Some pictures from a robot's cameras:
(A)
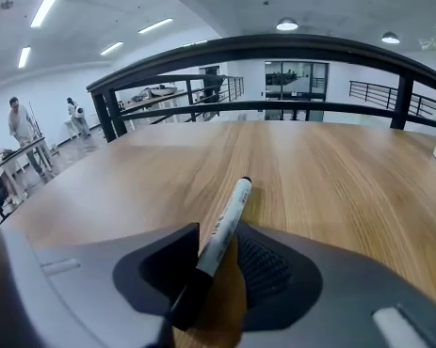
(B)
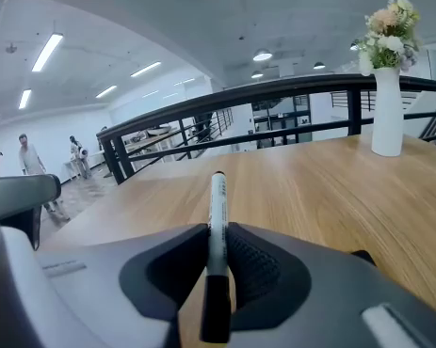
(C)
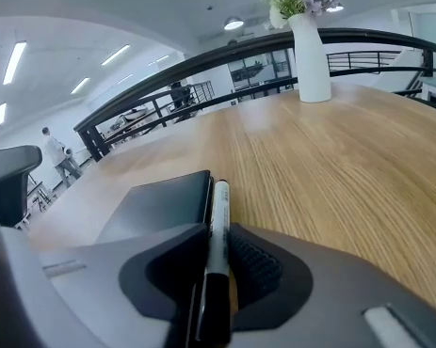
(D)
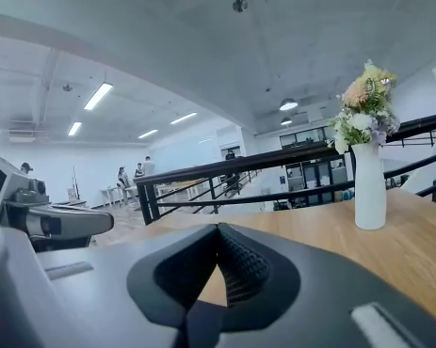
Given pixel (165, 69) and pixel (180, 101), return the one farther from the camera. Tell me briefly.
Pixel (180, 101) lies farther out.
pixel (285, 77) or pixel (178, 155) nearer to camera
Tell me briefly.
Pixel (285, 77) is nearer the lens.
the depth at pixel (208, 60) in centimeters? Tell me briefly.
That's 236.0 cm.
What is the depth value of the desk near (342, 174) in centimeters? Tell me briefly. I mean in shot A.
It's roughly 15.8 cm from the lens.
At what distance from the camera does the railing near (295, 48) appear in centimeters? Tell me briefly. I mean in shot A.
The depth is 30.7 cm.
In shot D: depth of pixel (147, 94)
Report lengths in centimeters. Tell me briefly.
332.7 cm.
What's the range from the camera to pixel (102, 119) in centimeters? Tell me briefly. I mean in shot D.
386.8 cm, roughly.
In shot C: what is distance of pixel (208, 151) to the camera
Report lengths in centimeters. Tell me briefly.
Estimated at 28.1 cm.
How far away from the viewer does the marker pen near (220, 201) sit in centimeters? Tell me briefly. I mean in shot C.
Around 13.3 cm.
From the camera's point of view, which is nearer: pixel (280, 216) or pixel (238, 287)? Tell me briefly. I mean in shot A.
Looks like pixel (238, 287).
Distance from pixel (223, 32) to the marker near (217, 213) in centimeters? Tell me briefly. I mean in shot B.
437.7 cm or so.
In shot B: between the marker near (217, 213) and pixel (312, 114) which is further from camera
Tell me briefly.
Pixel (312, 114) is the farther one.
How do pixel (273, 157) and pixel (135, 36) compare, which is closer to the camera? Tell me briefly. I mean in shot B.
It looks like pixel (273, 157) is nearer.
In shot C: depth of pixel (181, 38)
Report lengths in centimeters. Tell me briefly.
I'd say 281.3 cm.
